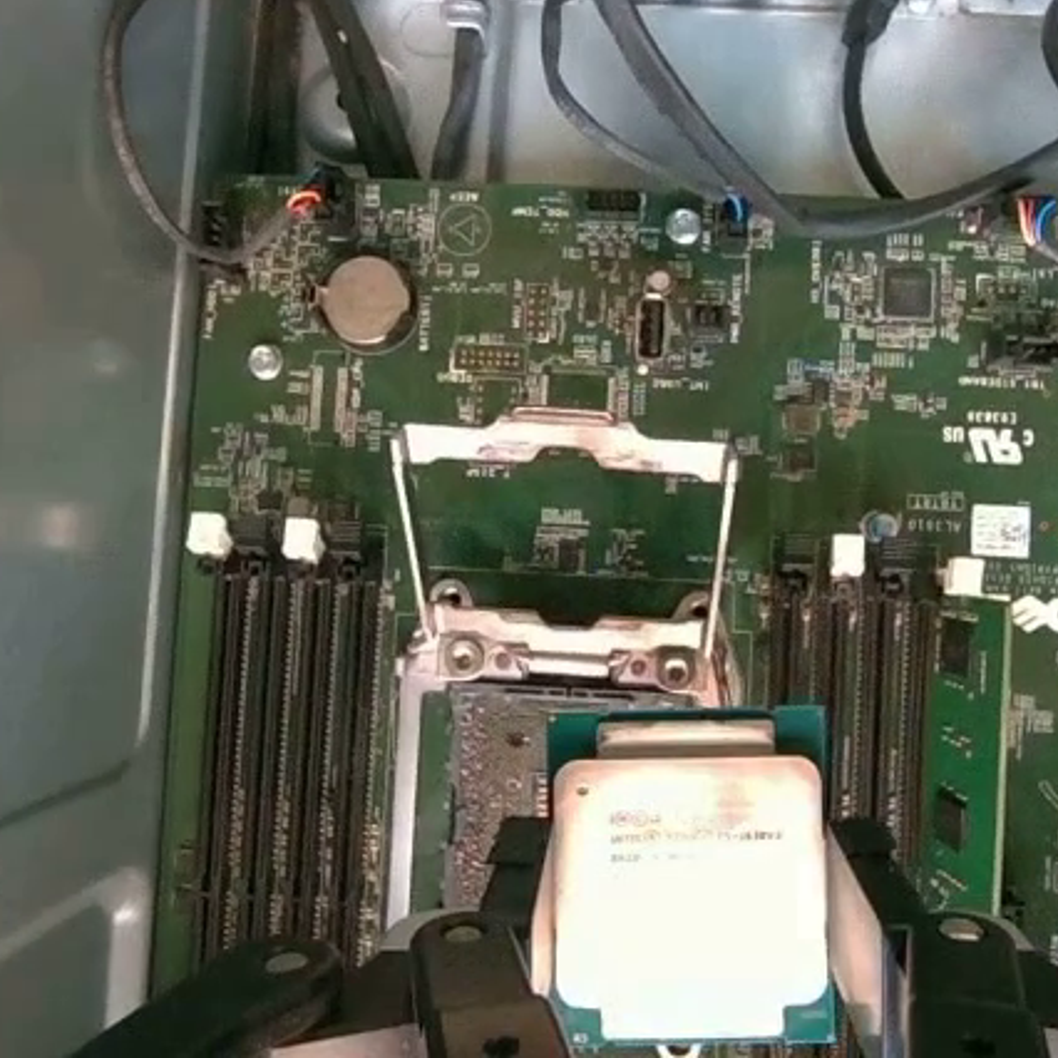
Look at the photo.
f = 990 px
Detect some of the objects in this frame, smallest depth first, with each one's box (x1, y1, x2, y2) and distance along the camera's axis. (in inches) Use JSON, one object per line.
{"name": "black RAM slot", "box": [869, 556, 939, 872], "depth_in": 8.4}
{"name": "black RAM slot", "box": [820, 579, 877, 820], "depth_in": 8.5}
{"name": "black RAM slot", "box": [767, 536, 820, 705], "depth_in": 8.5}
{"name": "black RAM slot", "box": [333, 581, 382, 961], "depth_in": 8.5}
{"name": "black RAM slot", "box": [196, 571, 251, 961], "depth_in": 8.6}
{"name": "black RAM slot", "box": [241, 574, 293, 939], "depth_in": 8.6}
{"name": "black RAM slot", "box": [288, 581, 333, 936], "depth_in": 8.6}

